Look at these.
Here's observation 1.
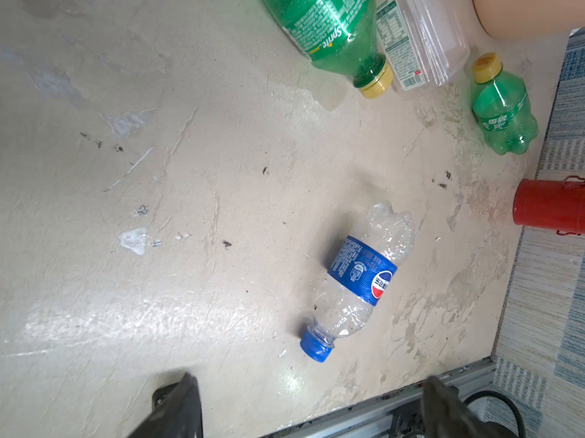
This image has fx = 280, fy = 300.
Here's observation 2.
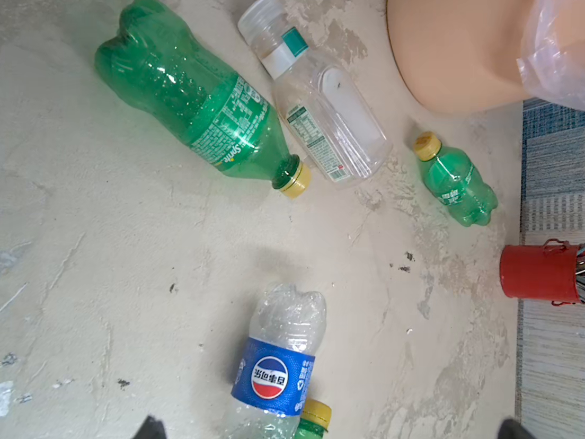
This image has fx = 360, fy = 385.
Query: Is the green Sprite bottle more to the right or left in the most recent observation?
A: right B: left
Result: B
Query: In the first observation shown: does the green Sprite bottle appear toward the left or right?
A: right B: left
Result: A
